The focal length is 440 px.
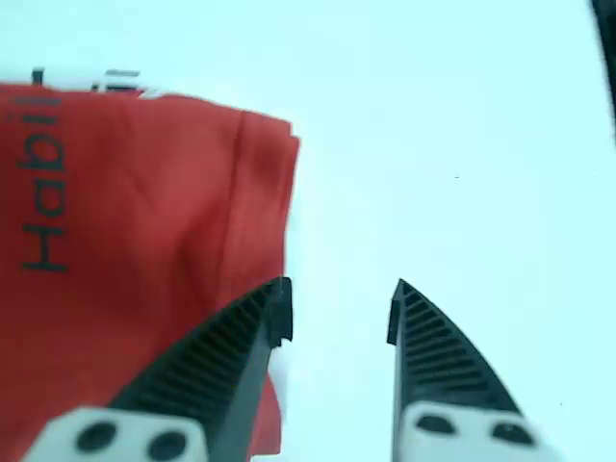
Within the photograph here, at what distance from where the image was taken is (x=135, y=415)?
0.076 metres

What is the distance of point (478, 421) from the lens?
7.6 cm

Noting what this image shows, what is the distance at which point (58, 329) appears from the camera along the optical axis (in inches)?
6.31

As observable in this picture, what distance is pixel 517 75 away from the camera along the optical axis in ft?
0.751

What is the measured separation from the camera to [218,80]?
0.628ft

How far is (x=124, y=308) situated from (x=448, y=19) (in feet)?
0.653

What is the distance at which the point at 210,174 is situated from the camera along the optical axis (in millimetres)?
166

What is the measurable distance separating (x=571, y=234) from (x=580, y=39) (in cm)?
10.6

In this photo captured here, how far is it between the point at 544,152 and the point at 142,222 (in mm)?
206

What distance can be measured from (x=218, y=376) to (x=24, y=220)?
0.344ft

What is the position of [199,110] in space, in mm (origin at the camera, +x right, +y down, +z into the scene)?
(-39, -43, 165)

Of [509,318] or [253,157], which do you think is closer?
[253,157]

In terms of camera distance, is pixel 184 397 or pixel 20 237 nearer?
pixel 184 397

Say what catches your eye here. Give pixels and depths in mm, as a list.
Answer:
- red shirt (136, 250): 158 mm

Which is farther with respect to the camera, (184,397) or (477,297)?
(477,297)

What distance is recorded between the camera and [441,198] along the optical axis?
0.733ft

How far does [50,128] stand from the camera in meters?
0.149

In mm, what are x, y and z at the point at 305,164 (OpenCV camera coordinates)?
(1, -29, 204)
